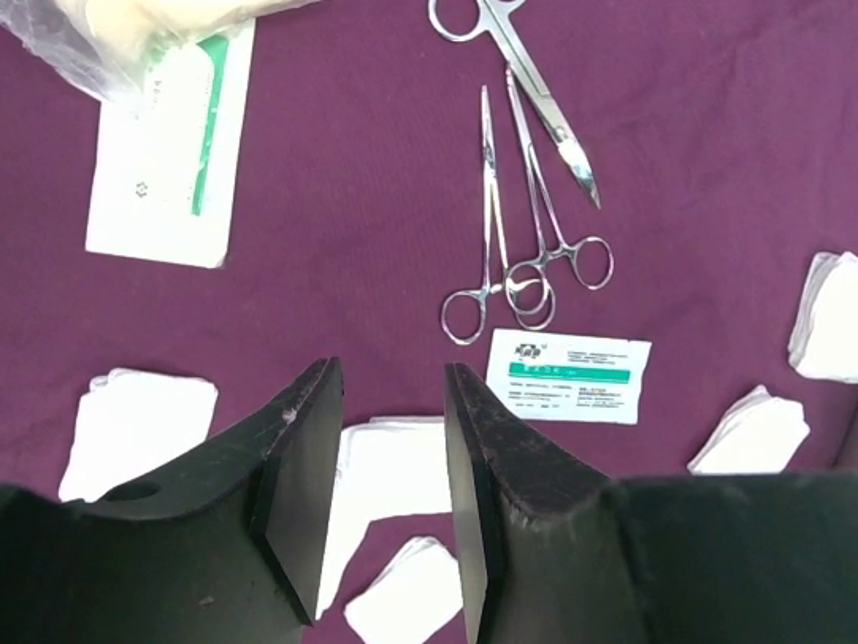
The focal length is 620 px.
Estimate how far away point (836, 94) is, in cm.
34.1
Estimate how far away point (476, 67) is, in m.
0.295
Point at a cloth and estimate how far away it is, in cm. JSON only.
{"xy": [835, 338], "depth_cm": 35.4}
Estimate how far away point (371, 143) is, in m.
0.292
